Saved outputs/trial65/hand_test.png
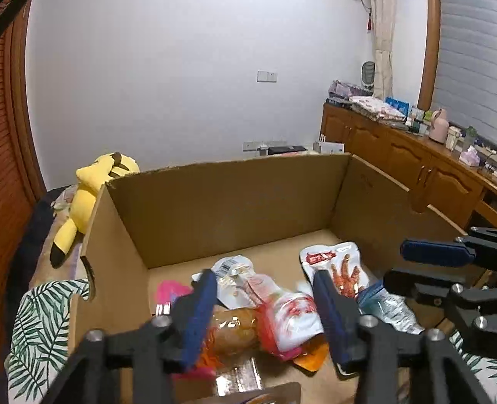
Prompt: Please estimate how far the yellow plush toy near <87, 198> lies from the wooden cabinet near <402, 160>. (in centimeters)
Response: It's about 169.2 cm.

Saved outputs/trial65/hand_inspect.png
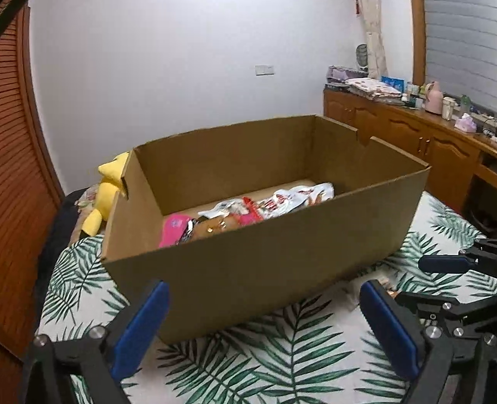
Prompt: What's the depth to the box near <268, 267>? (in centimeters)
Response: About 17.1 cm from the camera.

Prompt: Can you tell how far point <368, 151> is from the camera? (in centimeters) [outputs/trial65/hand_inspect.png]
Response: Depth: 28.6 cm.

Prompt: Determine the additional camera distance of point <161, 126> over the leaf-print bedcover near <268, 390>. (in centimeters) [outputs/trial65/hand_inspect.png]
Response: Roughly 164.6 cm.

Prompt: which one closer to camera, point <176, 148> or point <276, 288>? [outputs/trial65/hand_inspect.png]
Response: The nearer one is point <276, 288>.

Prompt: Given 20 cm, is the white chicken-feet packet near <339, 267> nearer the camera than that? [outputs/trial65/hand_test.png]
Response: No

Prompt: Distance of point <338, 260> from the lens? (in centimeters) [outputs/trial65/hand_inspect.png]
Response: About 20.7 cm.

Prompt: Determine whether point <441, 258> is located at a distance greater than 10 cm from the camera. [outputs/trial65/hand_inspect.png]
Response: Yes

